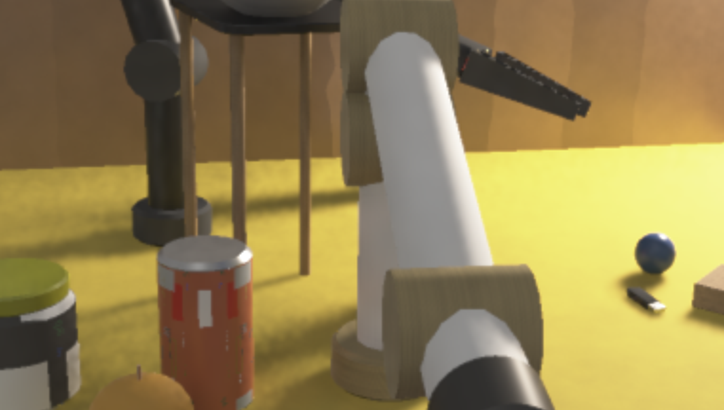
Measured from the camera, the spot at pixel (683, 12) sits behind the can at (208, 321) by 744 millimeters.
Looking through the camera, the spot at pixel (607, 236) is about 1239 millimeters away.
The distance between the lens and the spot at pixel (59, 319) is 844 millimeters.
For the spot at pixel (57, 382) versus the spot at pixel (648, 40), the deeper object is the spot at pixel (648, 40).
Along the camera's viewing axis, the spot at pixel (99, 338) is 981 millimeters out.
